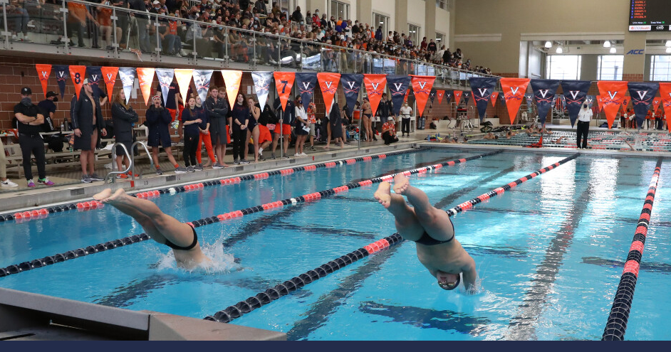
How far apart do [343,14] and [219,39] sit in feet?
40.2

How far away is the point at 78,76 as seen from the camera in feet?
31.4

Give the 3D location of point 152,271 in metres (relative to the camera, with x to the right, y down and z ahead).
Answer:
(-1.59, 0.83, 5.50)

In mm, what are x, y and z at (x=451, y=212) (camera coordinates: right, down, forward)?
(1476, 471, 8068)

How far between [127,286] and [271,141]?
30.5ft

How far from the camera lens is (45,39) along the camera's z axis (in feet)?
34.5

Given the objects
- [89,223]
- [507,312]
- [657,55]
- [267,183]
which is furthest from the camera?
[657,55]

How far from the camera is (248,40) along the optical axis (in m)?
14.7

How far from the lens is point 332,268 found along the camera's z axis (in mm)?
5525

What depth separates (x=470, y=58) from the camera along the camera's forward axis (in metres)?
36.4

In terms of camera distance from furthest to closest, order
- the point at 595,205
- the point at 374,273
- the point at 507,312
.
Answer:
the point at 595,205
the point at 374,273
the point at 507,312

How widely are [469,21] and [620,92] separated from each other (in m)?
22.4

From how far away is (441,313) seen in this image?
179 inches

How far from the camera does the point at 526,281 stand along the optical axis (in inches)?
209

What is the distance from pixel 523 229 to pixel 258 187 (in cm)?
456

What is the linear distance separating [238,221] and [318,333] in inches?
146

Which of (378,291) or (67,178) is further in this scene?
(67,178)

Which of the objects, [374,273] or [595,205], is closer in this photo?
[374,273]

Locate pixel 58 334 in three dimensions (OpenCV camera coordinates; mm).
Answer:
(-846, 484, 1922)

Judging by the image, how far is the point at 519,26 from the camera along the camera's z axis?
34.8 metres

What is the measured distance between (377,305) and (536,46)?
121 feet

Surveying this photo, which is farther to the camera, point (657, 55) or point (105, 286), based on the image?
point (657, 55)

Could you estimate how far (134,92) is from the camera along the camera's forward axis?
13.9m
